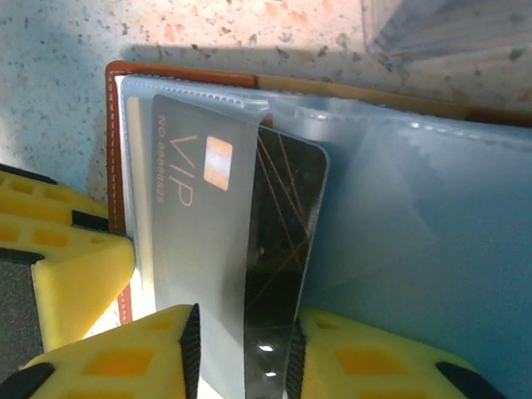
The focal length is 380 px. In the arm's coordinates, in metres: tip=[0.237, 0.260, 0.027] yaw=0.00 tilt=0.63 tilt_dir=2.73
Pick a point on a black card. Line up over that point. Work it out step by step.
Black card: at (282, 227)
Spot straight below the gripper: (249, 315)
Offset right in the image ≈ 0.009 m
Offset up in the image ≈ 0.026 m
Image right, in the arm's axes = (cos(yaw), sin(yaw)) = (cos(0.00), sin(0.00)) = (1.000, 0.000)
Image up, in the arm's axes = (-sin(yaw), cos(yaw)) = (0.000, 1.000)
Move = offset right × image right + offset up × image up = 0.009 × (1.000, 0.000) + 0.026 × (0.000, 1.000) = (0.009, 0.026) m
Target = tip + move = (0.237, 0.260) + (0.009, 0.026) = (0.246, 0.286) m
Length of the move = √(0.009² + 0.026²) = 0.028 m
Already lined up (within 0.02 m)? 0.028 ≥ 0.02, so no
